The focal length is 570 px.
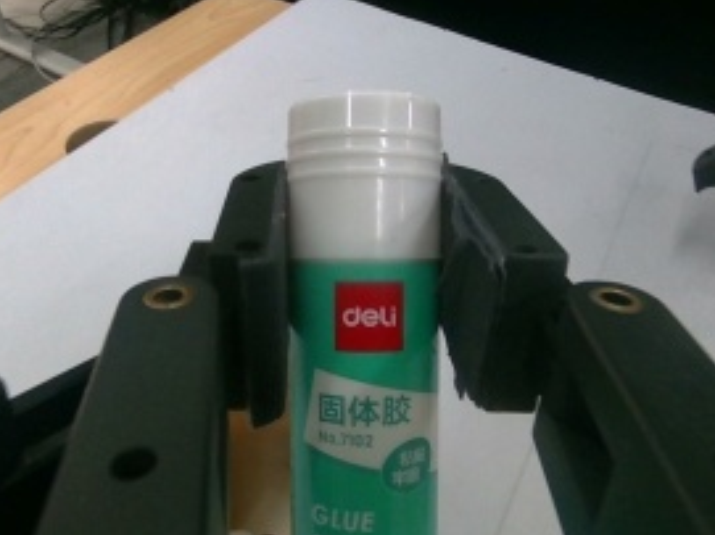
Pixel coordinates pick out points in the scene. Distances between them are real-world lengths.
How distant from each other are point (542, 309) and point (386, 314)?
0.077 ft

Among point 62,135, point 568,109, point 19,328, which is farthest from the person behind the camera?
point 568,109

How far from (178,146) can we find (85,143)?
78 millimetres

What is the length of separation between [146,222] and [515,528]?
0.23m

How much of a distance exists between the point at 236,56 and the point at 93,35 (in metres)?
1.87

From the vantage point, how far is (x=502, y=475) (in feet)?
0.75

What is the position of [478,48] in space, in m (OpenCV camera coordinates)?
(0.097, -0.177, 0.468)

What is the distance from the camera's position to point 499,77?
0.44m

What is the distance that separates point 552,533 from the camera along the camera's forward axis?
215mm

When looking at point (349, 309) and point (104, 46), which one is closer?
point (349, 309)

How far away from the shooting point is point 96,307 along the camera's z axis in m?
0.26

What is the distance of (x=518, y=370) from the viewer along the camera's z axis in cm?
8.2

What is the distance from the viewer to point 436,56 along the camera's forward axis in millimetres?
453

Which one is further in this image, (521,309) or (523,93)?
(523,93)

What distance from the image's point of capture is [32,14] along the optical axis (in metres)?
2.02

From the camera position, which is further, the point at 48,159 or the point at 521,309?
the point at 48,159

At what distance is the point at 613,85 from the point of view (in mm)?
443

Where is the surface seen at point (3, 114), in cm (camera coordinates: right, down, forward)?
(-25.3, -10.9, 39.2)

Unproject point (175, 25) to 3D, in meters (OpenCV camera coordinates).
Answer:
(-0.160, -0.214, 0.493)

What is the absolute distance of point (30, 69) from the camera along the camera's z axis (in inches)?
69.58

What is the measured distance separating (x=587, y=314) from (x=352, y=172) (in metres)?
0.04

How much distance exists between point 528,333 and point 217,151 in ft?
0.98

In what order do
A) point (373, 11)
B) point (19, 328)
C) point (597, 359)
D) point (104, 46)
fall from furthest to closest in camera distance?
point (104, 46), point (373, 11), point (19, 328), point (597, 359)
